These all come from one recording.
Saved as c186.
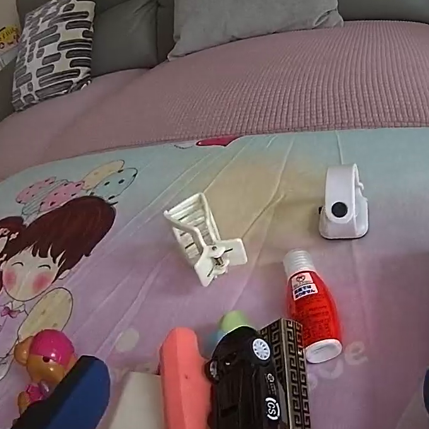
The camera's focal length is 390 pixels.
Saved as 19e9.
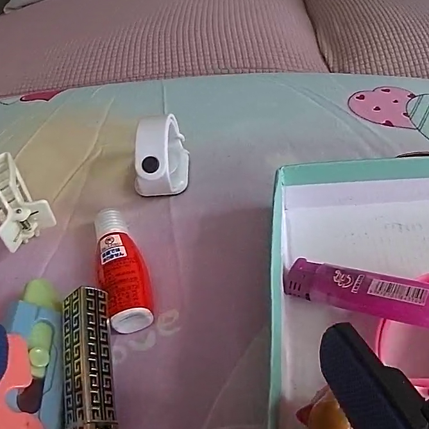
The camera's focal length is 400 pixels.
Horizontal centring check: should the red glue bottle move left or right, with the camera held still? Right.
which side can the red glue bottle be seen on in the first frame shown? Right.
